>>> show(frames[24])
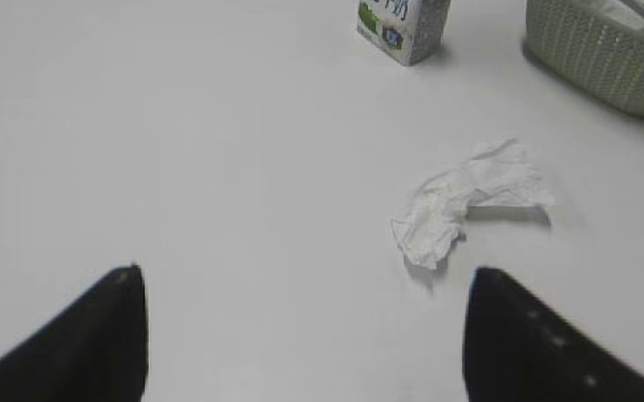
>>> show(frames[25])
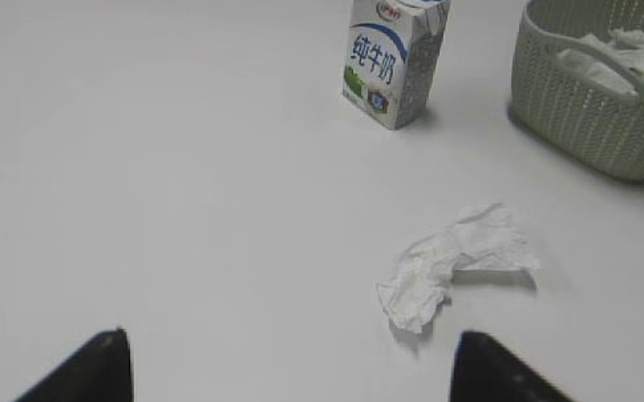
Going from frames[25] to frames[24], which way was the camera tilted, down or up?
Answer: Down.
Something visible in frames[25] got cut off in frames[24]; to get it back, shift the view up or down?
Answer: Up.
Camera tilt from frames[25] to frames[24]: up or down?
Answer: Down.
